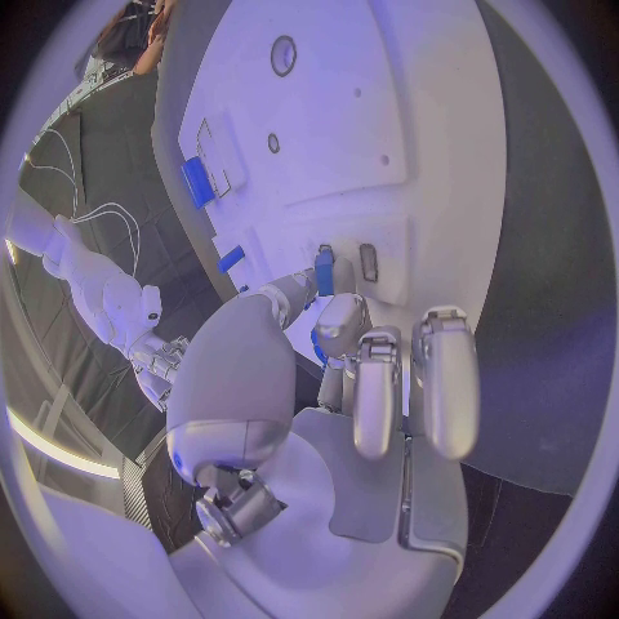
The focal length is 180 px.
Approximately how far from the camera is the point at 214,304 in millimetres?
1166

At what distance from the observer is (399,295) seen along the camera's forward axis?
0.109 metres

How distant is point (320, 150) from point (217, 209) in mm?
221

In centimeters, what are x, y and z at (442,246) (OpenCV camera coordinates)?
(7.2, -2.9, 7.8)

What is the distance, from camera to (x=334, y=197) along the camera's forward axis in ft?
0.352

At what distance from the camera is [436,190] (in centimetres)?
6.5

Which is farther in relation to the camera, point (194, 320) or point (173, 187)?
point (194, 320)

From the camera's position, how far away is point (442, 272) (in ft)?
0.278

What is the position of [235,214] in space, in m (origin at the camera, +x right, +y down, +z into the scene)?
(-0.102, -0.104, 0.205)

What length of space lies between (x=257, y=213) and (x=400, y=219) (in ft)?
0.484

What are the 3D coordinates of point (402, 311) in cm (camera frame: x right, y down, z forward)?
(6.8, -0.1, 12.1)

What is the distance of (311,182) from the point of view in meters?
0.104

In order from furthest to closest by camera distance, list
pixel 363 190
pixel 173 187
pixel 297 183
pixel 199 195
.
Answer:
1. pixel 173 187
2. pixel 199 195
3. pixel 297 183
4. pixel 363 190

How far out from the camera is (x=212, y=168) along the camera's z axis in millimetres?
152

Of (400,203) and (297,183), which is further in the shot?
(297,183)

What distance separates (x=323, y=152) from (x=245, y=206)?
0.127 metres

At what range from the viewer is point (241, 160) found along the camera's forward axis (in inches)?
5.46

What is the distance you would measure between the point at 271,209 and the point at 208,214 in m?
0.212

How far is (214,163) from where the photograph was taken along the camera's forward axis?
14.2 centimetres

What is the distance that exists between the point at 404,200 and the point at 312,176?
5.9cm

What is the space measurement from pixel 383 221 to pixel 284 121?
8.3 cm

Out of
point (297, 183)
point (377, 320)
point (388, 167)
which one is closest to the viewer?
point (388, 167)

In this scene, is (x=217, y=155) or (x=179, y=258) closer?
(x=217, y=155)
